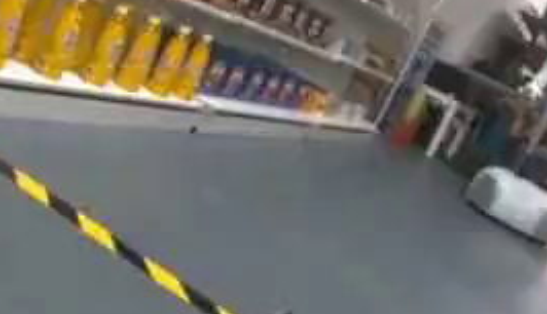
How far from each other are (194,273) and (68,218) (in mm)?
262

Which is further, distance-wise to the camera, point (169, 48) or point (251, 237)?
point (169, 48)

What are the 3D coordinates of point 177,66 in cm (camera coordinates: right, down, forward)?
(-29.8, -29.4, 229.3)

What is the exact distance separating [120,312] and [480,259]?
188.0 centimetres

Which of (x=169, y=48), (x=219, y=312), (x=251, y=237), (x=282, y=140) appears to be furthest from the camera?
(x=282, y=140)

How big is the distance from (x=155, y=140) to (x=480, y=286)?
1.20 meters

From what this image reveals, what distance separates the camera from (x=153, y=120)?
91.27 inches

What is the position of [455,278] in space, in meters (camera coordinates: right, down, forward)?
(0.630, 0.422, 2.257)

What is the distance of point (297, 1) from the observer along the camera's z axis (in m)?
3.02

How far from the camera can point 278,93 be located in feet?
10.40

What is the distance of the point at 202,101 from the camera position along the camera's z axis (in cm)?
252.8

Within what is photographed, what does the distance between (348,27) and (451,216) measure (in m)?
1.18

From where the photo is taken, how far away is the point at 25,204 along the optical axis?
138.4cm

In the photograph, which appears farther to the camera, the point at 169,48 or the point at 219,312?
the point at 169,48

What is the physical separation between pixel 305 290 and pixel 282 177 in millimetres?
979

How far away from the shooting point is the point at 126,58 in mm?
2127

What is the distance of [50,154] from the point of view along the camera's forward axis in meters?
1.70

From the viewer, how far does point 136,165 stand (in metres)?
1.92

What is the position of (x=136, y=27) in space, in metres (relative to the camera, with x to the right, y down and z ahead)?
(-0.393, -0.386, 2.119)

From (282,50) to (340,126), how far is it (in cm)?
83.5

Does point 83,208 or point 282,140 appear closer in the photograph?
point 83,208

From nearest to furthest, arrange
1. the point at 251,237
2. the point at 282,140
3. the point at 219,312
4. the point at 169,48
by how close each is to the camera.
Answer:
the point at 219,312, the point at 251,237, the point at 169,48, the point at 282,140

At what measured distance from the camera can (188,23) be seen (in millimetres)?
2328
